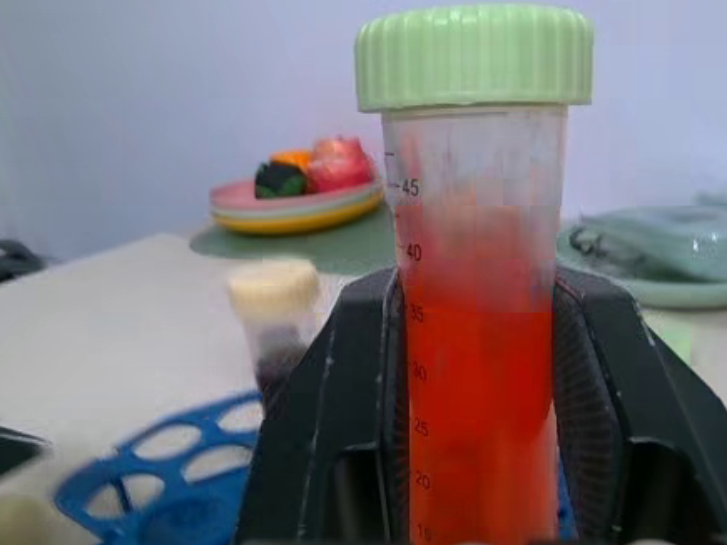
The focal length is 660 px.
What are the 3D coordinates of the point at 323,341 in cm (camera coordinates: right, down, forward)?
(-0.5, 0.8, 8.1)

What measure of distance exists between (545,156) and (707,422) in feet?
0.126

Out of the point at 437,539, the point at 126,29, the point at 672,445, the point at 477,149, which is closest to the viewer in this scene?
the point at 672,445

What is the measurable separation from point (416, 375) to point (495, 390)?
0.46 inches

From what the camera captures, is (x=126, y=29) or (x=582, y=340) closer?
(x=582, y=340)

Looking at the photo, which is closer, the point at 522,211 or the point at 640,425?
the point at 640,425

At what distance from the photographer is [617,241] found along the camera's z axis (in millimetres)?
465

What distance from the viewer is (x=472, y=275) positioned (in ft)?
0.285

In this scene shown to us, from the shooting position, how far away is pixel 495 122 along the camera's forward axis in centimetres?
8.0

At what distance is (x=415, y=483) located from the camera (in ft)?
0.340

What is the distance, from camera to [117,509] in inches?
10.51

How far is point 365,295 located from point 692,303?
395 millimetres

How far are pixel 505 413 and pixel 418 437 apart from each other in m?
0.014

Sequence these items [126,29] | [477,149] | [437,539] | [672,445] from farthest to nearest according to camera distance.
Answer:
[126,29], [437,539], [477,149], [672,445]

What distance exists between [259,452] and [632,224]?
46.3cm

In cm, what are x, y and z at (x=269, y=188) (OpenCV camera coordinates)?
(-10.3, -9.5, 75.4)

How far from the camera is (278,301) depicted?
242 millimetres

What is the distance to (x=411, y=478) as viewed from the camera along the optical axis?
104mm

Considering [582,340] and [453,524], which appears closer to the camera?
[582,340]

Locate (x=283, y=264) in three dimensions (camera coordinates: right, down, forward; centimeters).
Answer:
(-3.1, -0.3, 26.2)

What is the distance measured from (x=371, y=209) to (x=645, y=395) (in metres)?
0.711

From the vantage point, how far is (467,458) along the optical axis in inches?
3.82

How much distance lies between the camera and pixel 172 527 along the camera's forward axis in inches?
9.41
